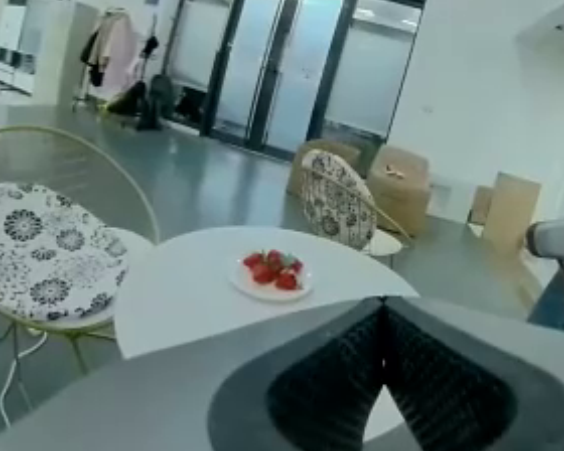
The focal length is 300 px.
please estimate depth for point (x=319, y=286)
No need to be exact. 0.54 m or so.
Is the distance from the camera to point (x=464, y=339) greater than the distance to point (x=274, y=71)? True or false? False
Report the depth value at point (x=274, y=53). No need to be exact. 3.72 m, roughly.
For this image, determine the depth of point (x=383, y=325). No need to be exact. I'd say 0.10 m.
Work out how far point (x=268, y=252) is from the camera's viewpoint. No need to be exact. Its depth is about 0.56 m.
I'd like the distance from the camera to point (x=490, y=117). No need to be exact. 2.81 m, roughly.
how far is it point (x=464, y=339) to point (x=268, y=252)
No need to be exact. About 0.50 m.
